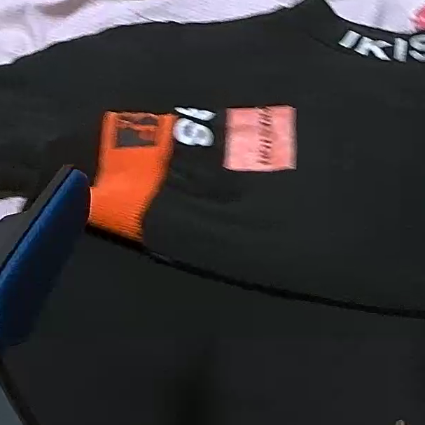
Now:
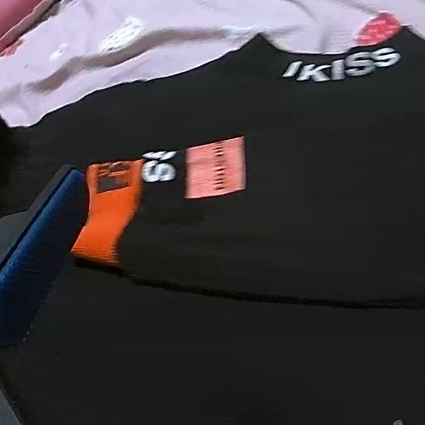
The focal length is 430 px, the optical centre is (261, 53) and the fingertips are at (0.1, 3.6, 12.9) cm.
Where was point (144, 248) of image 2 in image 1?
[171, 223]
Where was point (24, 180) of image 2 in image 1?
[27, 121]
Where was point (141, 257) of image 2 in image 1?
[167, 234]
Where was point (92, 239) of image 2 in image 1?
[112, 204]
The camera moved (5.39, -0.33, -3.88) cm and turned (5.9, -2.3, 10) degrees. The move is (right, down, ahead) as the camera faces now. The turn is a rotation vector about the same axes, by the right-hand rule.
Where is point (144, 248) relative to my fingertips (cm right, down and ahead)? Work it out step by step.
In image 1: (171, 223)
Lens distortion: too large to triangulate
Estimated depth: about 23.6 cm
Right of the camera: about -7.1 cm
Down from the camera: about 11.9 cm
From the fingertips = (right, down, depth) - fingertips = (-7.1, 11.9, 23.6) - (0.1, 3.6, 12.9) = (-7.2, 8.3, 10.7) cm
Would the fingertips close on that exact spot? no
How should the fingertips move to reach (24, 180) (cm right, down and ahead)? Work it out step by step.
In image 1: (27, 121)
Lens distortion: too large to triangulate
Estimated depth: about 29.9 cm
Right of the camera: about -19.1 cm
Down from the camera: about 10.3 cm
From the fingertips = (right, down, depth) - fingertips = (-19.1, 10.3, 29.9) - (0.1, 3.6, 12.9) = (-19.2, 6.7, 17.0) cm
Would the fingertips close on that exact spot? no
